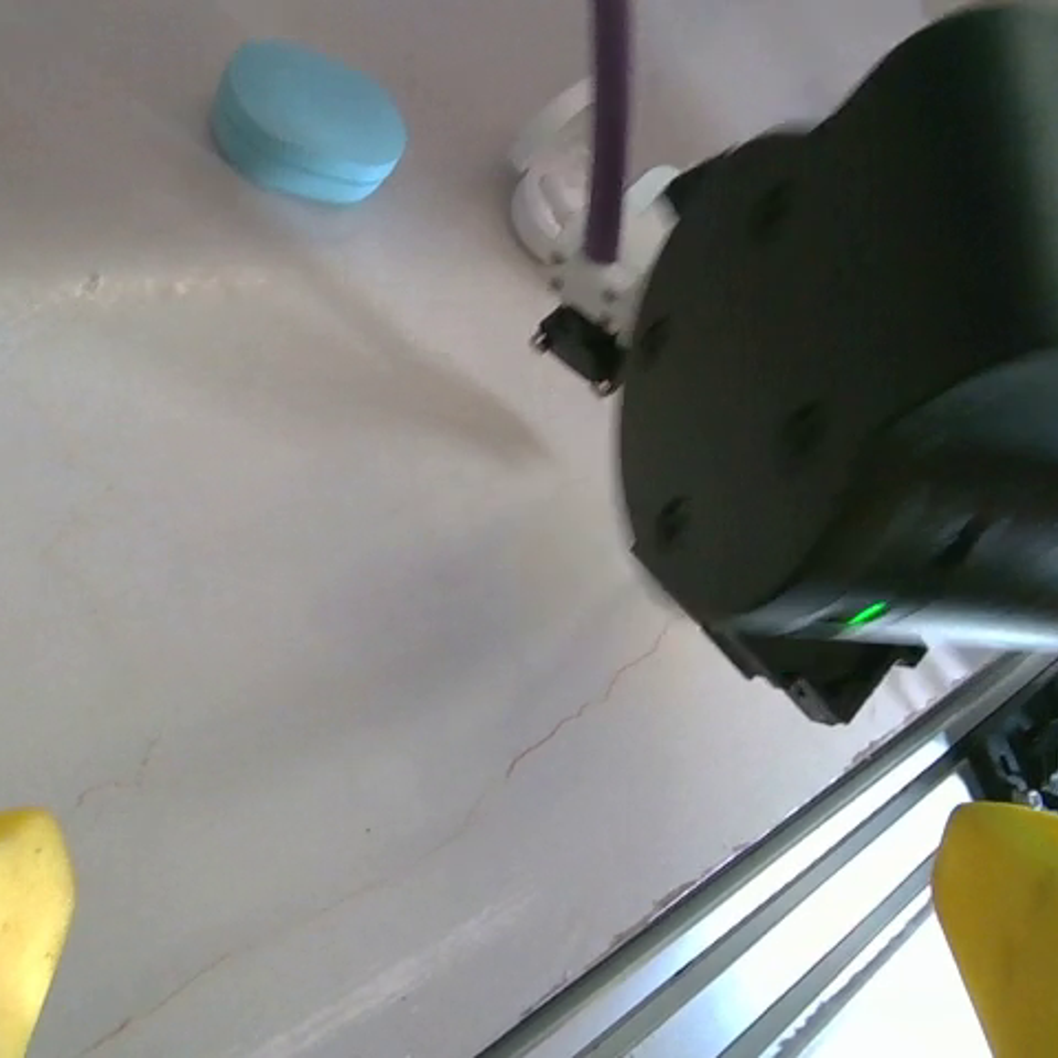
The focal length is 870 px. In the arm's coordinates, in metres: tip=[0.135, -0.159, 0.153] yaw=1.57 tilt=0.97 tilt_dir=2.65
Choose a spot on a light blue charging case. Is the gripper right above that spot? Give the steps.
Light blue charging case: at (305, 126)
Spot straight below the gripper: (163, 857)
Gap right in the picture ≈ 0.009 m
Gap up in the picture ≈ 0.206 m
Picture right, in the arm's axes = (cos(yaw), sin(yaw)) = (cos(1.57), sin(1.57)) = (0.001, 1.000)
Picture up, in the arm's axes = (-sin(yaw), cos(yaw)) = (-1.000, 0.001)
Move = gap right × picture right + gap up × picture up = 0.009 × (0.001, 1.000) + 0.206 × (-1.000, 0.001) = (-0.206, 0.009) m
Target = tip + move = (0.135, -0.159) + (-0.206, 0.009) = (-0.071, -0.150) m
Distance to move = √((-0.206)² + 0.009²) = 0.206 m
Lined up (within 0.02 m)? 0.206 ≥ 0.02, so no
